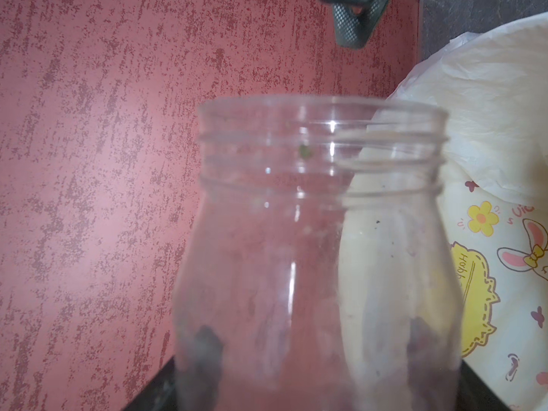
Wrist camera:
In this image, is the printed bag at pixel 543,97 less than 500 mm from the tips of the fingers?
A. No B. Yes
B
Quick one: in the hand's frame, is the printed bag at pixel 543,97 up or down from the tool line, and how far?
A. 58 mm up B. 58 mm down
A
